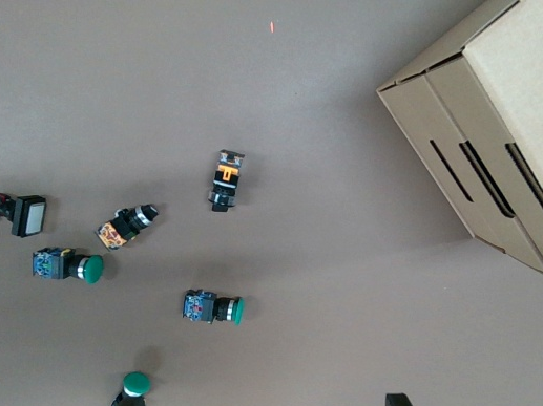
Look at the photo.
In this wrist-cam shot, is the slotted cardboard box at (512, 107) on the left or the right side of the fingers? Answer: The slotted cardboard box at (512, 107) lies to the gripper's right.
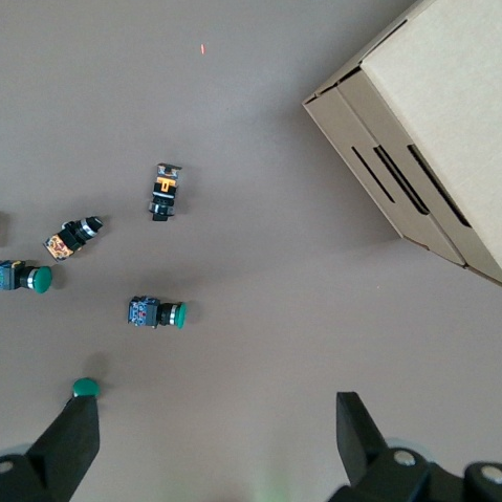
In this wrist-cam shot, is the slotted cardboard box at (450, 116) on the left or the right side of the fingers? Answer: The slotted cardboard box at (450, 116) lies to the gripper's right.
